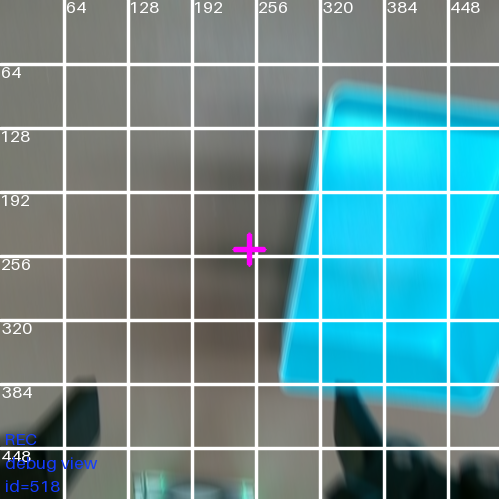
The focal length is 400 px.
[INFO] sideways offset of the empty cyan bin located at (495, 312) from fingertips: 291 mm right.
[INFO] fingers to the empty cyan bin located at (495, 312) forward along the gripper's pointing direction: 277 mm.
